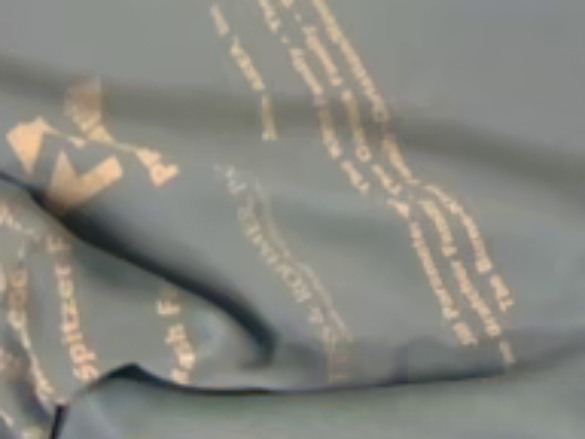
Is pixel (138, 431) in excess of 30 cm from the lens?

yes

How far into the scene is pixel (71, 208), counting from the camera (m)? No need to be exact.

0.39 m

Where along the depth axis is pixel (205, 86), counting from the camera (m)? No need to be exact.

0.34 m

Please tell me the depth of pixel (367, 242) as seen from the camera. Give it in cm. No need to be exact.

32 cm

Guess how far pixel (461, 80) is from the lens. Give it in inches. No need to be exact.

11 in

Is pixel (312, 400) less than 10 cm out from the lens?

no

